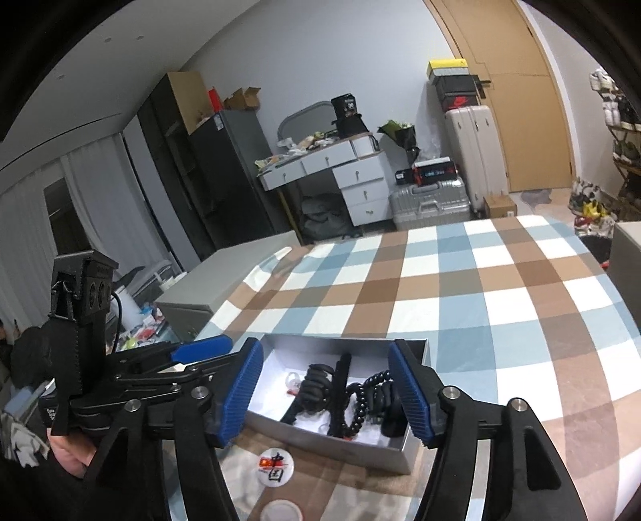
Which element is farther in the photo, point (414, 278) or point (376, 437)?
point (414, 278)

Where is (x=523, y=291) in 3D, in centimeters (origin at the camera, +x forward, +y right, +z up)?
(24.8, 25.7, -1.7)

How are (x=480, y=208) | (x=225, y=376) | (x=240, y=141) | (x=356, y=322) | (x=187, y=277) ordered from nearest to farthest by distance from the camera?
(x=225, y=376) → (x=356, y=322) → (x=187, y=277) → (x=480, y=208) → (x=240, y=141)

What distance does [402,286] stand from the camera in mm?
366

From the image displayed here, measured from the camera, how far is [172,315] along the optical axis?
0.650 m

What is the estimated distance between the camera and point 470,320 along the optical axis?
253mm

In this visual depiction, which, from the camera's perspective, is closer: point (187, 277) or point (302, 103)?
point (187, 277)

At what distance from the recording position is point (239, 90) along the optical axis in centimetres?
169.4

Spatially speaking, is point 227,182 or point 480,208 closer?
point 480,208

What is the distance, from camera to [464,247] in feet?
1.280

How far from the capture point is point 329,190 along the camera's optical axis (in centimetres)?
213.7

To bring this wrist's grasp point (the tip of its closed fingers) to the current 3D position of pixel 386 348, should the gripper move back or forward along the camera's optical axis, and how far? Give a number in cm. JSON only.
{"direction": "forward", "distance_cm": 7.6}

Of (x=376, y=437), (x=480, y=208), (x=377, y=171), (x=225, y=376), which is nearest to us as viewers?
(x=225, y=376)

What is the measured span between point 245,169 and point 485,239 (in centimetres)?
191.2

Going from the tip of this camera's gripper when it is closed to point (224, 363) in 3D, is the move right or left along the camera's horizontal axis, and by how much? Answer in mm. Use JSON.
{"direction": "left", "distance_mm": 69}

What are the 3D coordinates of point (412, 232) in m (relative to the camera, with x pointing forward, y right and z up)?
(0.523, 0.192, 0.103)

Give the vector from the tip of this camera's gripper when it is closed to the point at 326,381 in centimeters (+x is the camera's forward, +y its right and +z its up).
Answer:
(8.3, -0.2, -5.7)

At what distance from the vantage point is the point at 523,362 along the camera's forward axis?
174 mm

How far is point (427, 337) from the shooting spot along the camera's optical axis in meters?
0.263

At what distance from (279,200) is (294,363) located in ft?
6.608

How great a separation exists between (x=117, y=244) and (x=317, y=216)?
2713 mm

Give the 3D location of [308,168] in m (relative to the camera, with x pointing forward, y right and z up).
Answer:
(1.657, -0.134, 0.792)

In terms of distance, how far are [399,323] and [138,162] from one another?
11.345 ft

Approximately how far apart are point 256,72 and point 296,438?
8.778 feet

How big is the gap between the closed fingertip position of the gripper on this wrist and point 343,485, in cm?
13.6

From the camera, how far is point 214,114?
1.575 metres

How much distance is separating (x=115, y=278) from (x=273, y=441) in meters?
3.335
